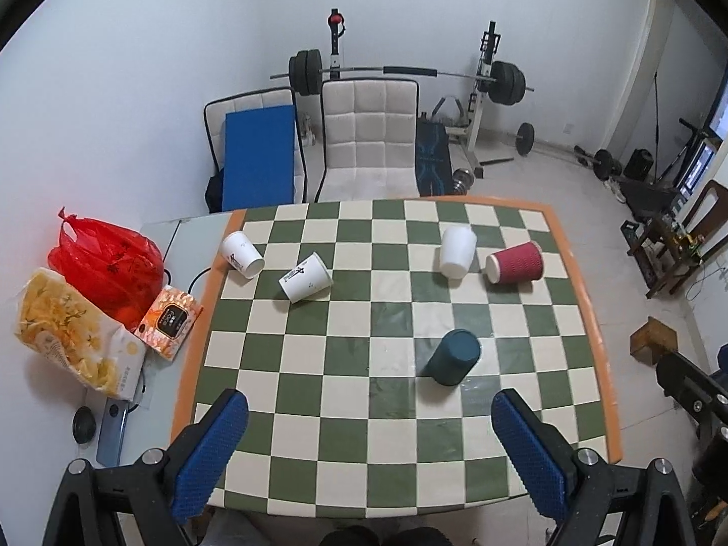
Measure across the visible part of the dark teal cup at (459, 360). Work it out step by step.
Real size ≈ 6.3 cm
Edges: (437, 346), (472, 369)
Apparent size = √((472 - 437)² + (369 - 346)²) = 42 px
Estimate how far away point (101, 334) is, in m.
0.403
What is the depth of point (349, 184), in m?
1.241
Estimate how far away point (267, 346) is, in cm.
54.8
